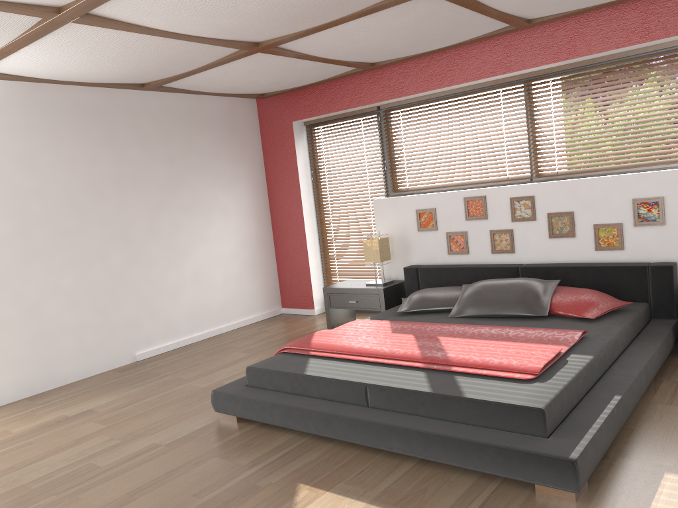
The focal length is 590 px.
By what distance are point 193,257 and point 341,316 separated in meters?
1.58

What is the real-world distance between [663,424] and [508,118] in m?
2.90

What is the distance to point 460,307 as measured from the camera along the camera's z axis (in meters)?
4.28

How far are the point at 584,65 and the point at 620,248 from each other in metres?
1.44

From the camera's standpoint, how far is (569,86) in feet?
15.2

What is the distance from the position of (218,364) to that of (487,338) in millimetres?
2362

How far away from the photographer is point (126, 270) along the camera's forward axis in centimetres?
524

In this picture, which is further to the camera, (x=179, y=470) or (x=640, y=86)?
(x=640, y=86)

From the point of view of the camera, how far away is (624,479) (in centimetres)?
242

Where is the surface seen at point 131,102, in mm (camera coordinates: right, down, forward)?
(-1877, -1374, 5310)

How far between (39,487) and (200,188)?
3469 millimetres

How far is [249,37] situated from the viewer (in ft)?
12.6

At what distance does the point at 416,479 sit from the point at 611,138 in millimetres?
3201

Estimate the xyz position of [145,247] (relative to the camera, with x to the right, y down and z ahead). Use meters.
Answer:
(-1.77, -0.06, 5.40)

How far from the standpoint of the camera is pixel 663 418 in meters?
2.94

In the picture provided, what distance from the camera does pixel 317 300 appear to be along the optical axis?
6.49m

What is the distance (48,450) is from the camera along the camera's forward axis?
3.43m

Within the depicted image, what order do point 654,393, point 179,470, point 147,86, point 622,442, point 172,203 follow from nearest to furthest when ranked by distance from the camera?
point 622,442 < point 179,470 < point 654,393 < point 147,86 < point 172,203

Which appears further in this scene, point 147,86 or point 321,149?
point 321,149

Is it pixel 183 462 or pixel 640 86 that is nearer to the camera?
pixel 183 462

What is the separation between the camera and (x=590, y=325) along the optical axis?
366 cm

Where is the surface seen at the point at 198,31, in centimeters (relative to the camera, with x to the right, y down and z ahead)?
(-84, -134, 352)

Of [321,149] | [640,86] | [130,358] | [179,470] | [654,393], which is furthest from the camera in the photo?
[321,149]
